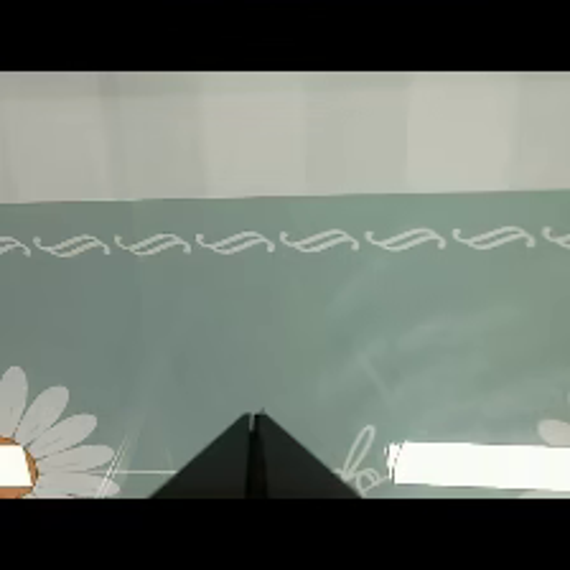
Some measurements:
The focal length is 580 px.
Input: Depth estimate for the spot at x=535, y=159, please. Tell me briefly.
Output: Looks like 24.0 centimetres.
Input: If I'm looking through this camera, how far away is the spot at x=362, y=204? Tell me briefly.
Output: About 25.1 centimetres from the camera.
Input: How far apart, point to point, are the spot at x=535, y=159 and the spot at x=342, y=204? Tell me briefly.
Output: Somewhere around 8.0 centimetres.
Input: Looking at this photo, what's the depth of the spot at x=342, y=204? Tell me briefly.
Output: 25.1 centimetres.
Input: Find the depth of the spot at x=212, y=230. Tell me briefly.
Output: The spot at x=212, y=230 sits about 25.9 centimetres away.
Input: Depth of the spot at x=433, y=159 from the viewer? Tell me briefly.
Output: It's 24.2 centimetres away.
